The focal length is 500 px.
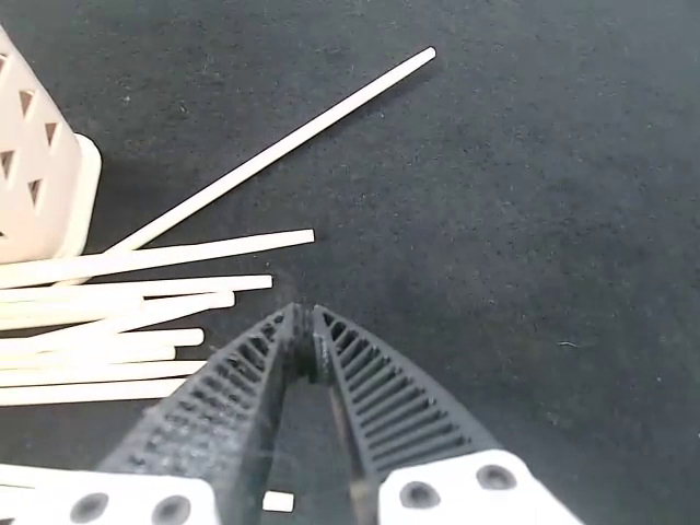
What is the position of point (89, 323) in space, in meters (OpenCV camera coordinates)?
(-0.092, 0.024, 0.181)

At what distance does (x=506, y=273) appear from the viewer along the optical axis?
0.599 feet

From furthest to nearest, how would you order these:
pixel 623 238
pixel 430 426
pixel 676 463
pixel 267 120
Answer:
pixel 267 120 > pixel 623 238 > pixel 676 463 > pixel 430 426

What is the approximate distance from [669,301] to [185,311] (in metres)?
0.17

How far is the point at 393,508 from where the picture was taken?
7.4 centimetres

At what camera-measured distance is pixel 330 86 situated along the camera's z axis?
22.6 cm

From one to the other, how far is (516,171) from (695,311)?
0.262ft

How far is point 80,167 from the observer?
0.20 m

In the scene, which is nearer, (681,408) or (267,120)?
(681,408)

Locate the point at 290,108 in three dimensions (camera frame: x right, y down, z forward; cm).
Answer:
(-2.4, -6.5, 22.2)

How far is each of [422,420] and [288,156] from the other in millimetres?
144

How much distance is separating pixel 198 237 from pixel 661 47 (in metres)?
0.22

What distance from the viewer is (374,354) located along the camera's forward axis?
112mm

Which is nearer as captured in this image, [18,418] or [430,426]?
[430,426]

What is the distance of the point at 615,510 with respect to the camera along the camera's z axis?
14.8 cm

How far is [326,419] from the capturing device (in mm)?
163

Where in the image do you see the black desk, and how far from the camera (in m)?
(526, 197), 0.196 m

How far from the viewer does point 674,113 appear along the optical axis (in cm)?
20.9
